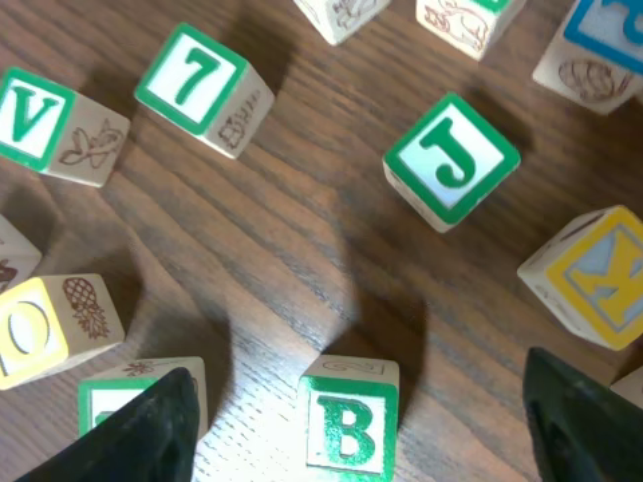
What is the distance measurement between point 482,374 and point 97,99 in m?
0.186

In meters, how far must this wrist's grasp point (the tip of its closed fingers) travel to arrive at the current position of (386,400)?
0.036

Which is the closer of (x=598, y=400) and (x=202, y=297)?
(x=598, y=400)

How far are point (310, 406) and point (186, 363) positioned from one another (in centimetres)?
5.6

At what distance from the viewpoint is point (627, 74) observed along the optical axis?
0.395 feet

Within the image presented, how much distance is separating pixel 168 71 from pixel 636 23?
0.472ft

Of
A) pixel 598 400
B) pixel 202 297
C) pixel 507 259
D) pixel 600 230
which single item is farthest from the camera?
pixel 202 297

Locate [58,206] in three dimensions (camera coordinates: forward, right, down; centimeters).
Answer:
(18.5, -10.8, -1.4)

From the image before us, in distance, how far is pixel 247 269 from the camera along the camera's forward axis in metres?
0.168

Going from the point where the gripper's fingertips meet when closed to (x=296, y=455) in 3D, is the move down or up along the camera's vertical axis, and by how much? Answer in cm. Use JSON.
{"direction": "down", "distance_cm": 3.0}

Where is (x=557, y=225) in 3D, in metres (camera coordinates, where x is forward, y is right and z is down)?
(0.147, 0.083, -0.005)

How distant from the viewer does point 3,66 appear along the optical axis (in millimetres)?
194

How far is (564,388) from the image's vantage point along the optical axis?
75 mm

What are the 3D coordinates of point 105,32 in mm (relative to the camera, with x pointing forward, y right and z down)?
(186, -90, -87)

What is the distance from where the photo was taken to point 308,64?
16.8 centimetres

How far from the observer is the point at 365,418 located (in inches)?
5.00

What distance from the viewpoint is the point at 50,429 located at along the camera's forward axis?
18.0cm

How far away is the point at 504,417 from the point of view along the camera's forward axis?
0.148 meters

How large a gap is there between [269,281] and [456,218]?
7.5cm

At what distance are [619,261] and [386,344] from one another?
3.10 inches

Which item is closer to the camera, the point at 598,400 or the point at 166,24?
the point at 598,400

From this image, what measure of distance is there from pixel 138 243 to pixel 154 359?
0.046 meters

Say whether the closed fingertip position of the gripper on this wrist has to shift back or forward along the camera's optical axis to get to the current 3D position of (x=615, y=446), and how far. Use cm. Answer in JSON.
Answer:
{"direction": "back", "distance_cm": 3.3}

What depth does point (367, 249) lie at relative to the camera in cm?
16.0

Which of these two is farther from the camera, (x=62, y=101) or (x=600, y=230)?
(x=62, y=101)

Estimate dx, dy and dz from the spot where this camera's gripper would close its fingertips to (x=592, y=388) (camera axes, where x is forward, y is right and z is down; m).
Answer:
(-0.024, 0.041, -0.009)

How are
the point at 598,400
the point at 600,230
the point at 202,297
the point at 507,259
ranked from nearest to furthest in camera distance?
the point at 598,400, the point at 600,230, the point at 507,259, the point at 202,297
